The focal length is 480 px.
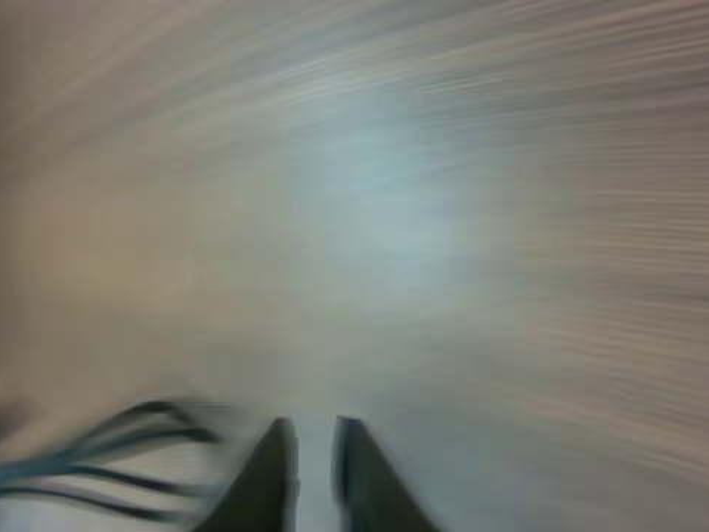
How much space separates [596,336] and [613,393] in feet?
0.063

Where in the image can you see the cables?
[74,466]

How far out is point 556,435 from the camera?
0.173 m

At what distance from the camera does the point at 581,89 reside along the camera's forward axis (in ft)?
0.539

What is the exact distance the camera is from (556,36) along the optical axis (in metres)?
0.169

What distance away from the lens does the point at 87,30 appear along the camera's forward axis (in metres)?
0.424

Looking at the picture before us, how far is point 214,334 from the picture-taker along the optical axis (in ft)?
1.004

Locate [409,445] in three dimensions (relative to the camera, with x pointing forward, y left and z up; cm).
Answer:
(21.3, -2.4, -7.9)

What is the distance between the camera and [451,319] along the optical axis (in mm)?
198

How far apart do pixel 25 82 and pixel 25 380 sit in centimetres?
37.5

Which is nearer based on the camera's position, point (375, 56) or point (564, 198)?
point (564, 198)

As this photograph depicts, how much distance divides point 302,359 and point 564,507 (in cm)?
13.5

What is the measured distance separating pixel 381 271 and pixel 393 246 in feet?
0.043

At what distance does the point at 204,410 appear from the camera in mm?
316

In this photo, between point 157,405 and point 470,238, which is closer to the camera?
point 470,238

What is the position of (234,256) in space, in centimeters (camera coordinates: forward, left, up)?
(29.0, 7.4, 0.6)

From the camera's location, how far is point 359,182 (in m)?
0.225

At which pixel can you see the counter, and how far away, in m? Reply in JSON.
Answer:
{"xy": [517, 222], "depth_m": 0.179}
